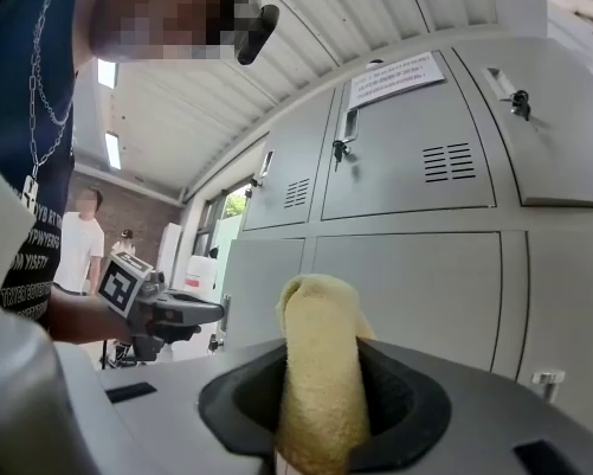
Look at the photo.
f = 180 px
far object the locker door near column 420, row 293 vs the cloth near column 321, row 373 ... the locker door
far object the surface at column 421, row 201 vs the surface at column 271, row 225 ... the surface at column 271, row 225
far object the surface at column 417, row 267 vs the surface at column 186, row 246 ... the surface at column 186, row 246
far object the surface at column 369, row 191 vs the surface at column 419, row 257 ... the surface at column 369, row 191
